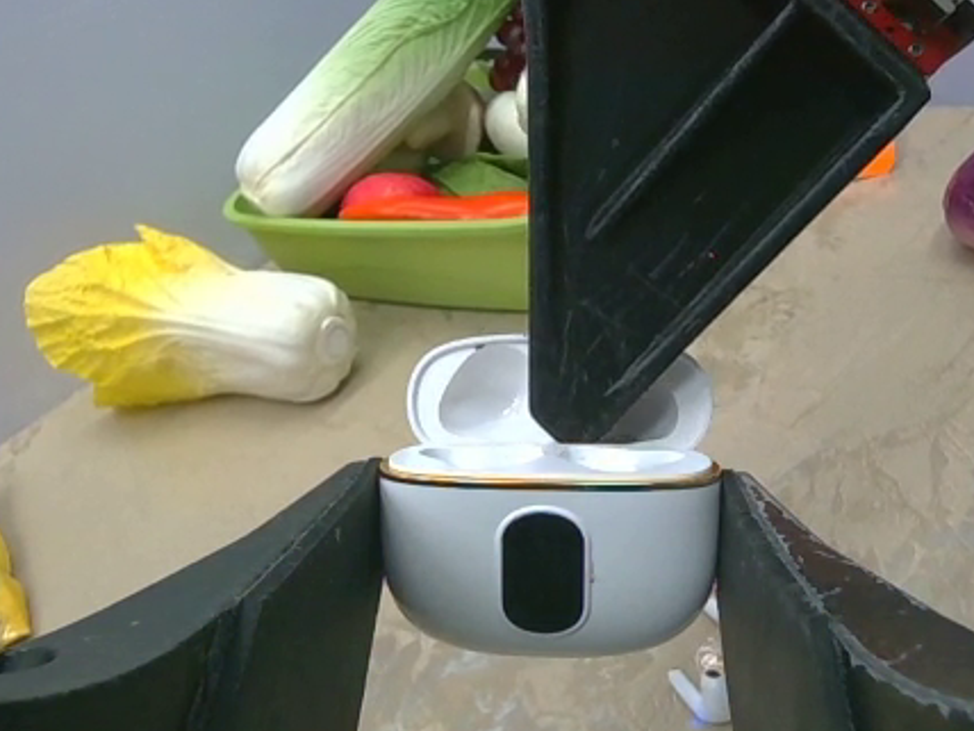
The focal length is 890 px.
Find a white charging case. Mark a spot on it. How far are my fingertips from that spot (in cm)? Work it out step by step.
Where the fingertips would meet: at (550, 500), depth ~ 14.8 cm
White charging case: at (526, 545), depth ~ 13.0 cm
Ahead = object depth - fingertip depth = 13.0 - 14.8 = -1.8 cm
Right of the fingertips ~ -0.2 cm
Down from the fingertips ~ 0.4 cm
Straight-line distance = sqrt(ahead**2 + right**2 + down**2) = sqrt((-1.8)**2 + (-0.2)**2 + 0.4**2) = 1.9 cm
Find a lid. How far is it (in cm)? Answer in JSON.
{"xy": [472, 385], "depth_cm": 15.4}
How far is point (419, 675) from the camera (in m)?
0.36
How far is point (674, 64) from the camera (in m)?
0.14
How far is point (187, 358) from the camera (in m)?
0.55
